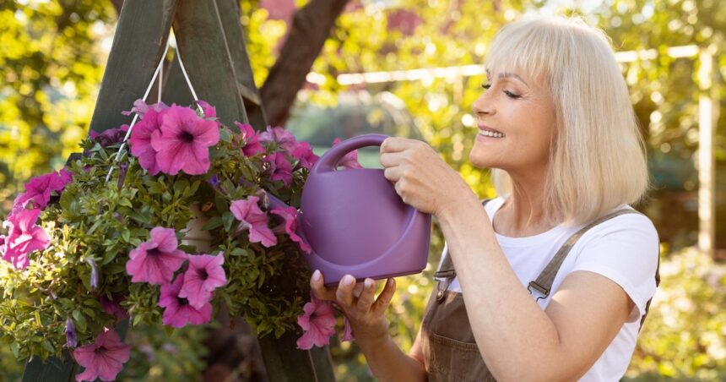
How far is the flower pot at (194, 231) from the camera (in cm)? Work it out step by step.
Opposite edges: (197, 205), (196, 250)
Physical size ≈ 6.8 cm
Size in pixels = √((197 − 196)² + (250 − 205)²) = 45 px
Focal length ≈ 780 px
Depth = focal length × physical size ÷ size in pixels = 780 × 6.8 ÷ 45 = 117.9 cm
